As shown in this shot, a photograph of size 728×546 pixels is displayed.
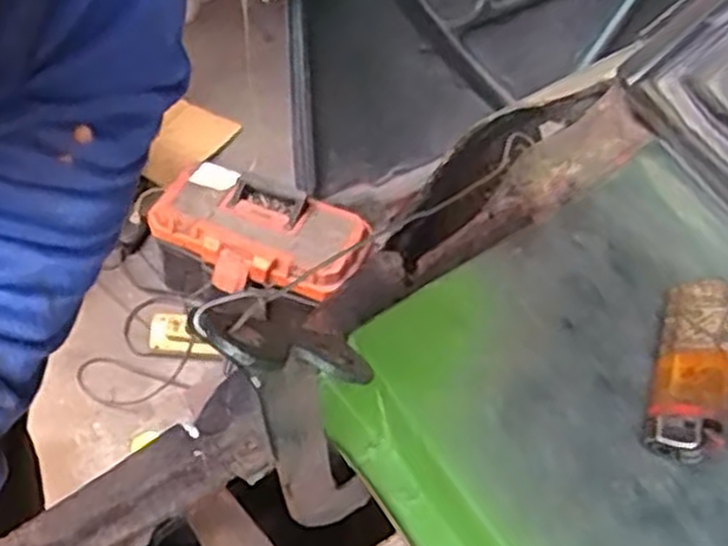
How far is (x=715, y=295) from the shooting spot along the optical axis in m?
0.355

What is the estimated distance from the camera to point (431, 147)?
5.755 ft

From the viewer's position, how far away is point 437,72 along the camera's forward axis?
1.677 metres

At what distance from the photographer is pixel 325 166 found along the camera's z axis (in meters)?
1.654

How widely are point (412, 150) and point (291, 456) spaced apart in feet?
4.717

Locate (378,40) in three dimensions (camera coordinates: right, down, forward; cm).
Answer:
(1.2, -40.8, 157.2)

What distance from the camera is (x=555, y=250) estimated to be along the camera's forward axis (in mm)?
397

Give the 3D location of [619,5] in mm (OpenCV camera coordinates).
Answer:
(475, -520, 1862)

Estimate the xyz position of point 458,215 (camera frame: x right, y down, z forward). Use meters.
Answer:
(0.056, -0.036, 0.576)

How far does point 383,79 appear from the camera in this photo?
1.612 m

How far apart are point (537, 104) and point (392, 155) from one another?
4.003 ft

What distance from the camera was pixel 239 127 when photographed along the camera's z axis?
1886 millimetres

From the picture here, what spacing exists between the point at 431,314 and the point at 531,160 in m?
0.143

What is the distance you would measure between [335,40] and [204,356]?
2.011 ft

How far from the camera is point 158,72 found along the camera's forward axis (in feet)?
1.144

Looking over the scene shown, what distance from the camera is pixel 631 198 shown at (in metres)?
0.406

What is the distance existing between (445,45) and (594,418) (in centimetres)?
138.7
